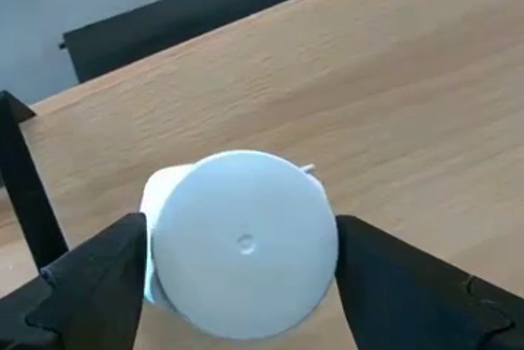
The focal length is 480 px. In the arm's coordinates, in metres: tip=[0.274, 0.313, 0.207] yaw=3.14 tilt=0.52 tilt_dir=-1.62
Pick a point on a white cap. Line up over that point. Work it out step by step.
White cap: at (242, 231)
Spot straight below the gripper: (249, 239)
Gap right in the picture ~ -0.003 m
Gap up in the picture ~ 0.001 m
Picture right, in the arm's axes = (cos(yaw), sin(yaw)) = (cos(3.14), sin(3.14)) = (-1.000, 0.002)
Picture up, in the arm's axes = (-sin(yaw), cos(yaw)) = (-0.002, -1.000)
Move = gap right * picture right + gap up * picture up = -0.003 * (-1.000, 0.002) + 0.001 * (-0.002, -1.000) = (0.003, -0.001) m
Goal = tip + move = (0.274, 0.313) + (0.003, -0.001) = (0.277, 0.312) m
Length of the move = sqrt(0.003**2 + (-0.001)**2) = 0.003 m
Lined up before moving (within 0.02 m)? 0.003 < 0.02, so yes
